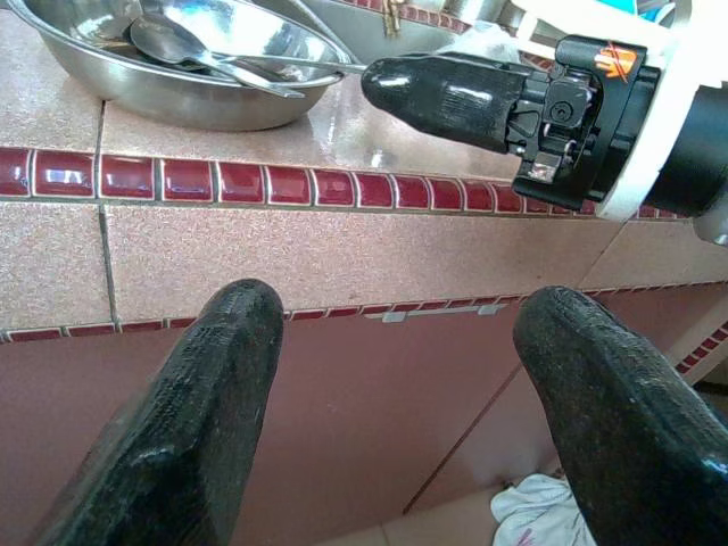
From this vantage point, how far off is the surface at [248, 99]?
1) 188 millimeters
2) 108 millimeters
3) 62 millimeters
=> 1)
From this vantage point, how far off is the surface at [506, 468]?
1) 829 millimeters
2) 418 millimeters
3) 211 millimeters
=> 1)
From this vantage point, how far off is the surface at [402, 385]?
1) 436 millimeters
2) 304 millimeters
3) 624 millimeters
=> 1)
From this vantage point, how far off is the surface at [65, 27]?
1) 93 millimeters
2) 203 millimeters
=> 2)
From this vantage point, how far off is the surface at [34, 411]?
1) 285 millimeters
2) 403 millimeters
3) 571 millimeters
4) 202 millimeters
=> 1)
